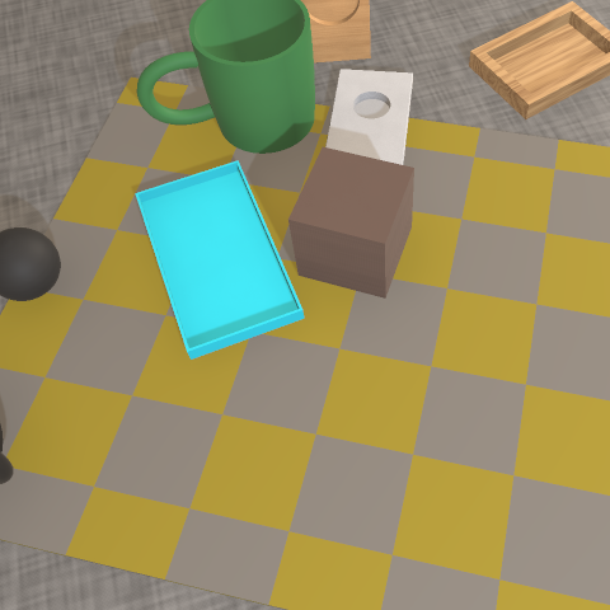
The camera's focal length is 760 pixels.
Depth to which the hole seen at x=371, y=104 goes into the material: 0.3 in
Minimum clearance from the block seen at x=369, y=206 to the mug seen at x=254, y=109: 2.1 in
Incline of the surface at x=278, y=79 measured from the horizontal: 89°
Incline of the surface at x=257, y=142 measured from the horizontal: 85°
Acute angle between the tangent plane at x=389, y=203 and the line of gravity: 90°
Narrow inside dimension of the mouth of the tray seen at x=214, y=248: 2.6 in
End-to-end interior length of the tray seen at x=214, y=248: 4.7 in
